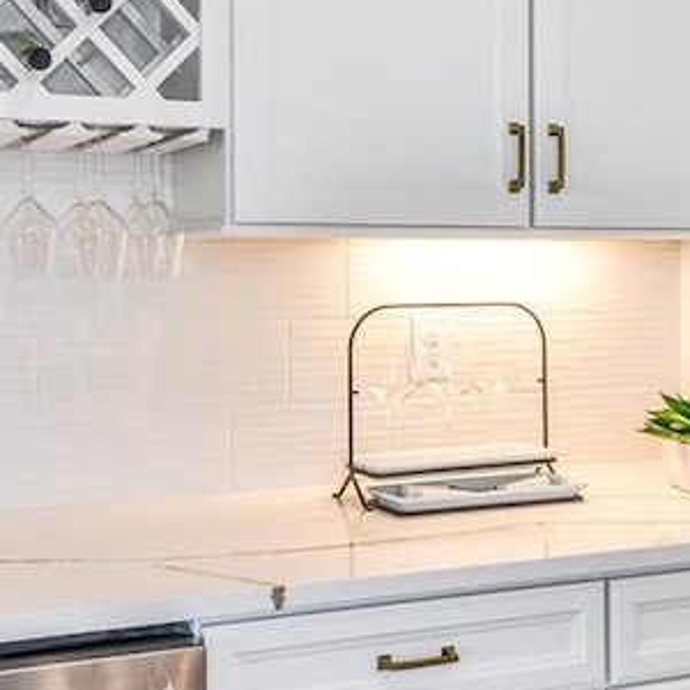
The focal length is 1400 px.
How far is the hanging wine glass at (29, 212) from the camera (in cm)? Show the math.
Edges: (29, 148), (20, 278)
Physical size ≈ 20.5 cm
Apparent size = √((29 − 20)² + (278 − 148)²) = 130 px
Depth = focal length × physical size ÷ apparent size = 1400 × 20.5 ÷ 130 = 220.8 cm
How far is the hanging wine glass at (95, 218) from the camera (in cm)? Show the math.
Edges: (95, 154), (94, 280)
Physical size ≈ 20.0 cm
Apparent size = √((95 − 94)² + (280 − 154)²) = 126 px
Depth = focal length × physical size ÷ apparent size = 1400 × 20.0 ÷ 126 = 222.2 cm
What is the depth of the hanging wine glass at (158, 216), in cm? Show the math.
Edges: (151, 151), (159, 280)
Physical size ≈ 20.5 cm
Apparent size = √((159 − 151)² + (280 − 151)²) = 129 px
Depth = focal length × physical size ÷ apparent size = 1400 × 20.5 ÷ 129 = 222.5 cm
